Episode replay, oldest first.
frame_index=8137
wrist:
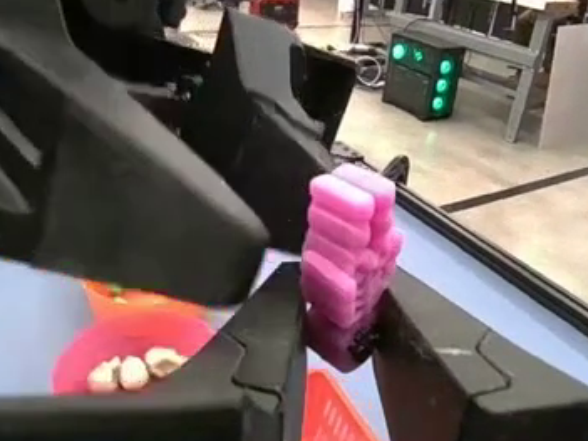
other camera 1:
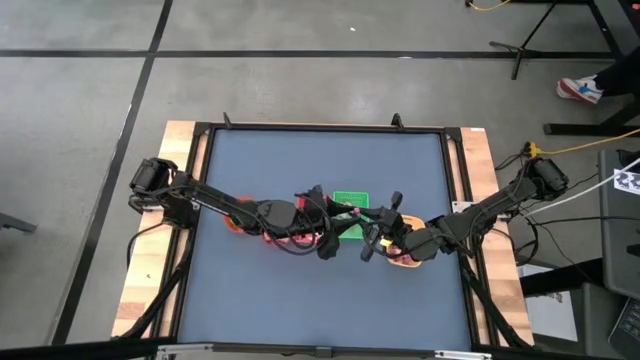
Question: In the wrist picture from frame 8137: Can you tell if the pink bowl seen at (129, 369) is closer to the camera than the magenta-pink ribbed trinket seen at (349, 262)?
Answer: No

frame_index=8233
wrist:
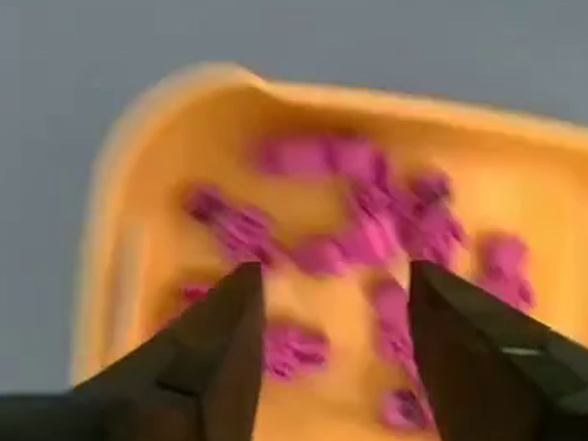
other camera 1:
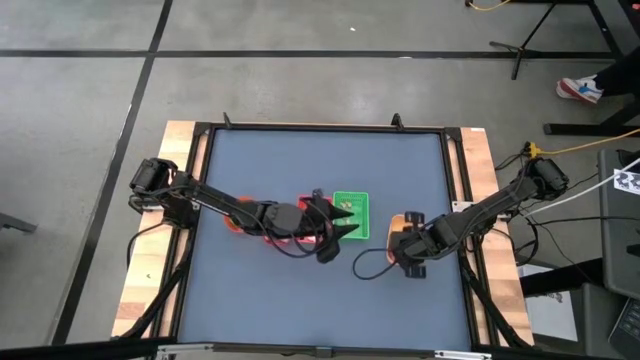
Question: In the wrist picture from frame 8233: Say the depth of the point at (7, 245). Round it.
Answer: 16 cm.

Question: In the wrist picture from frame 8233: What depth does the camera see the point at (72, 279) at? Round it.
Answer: That's 16 cm.

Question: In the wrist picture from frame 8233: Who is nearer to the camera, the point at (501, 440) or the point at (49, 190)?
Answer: The point at (501, 440) is nearer the lens.

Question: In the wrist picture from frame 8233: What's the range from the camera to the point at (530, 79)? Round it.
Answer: I'd say 17 cm.

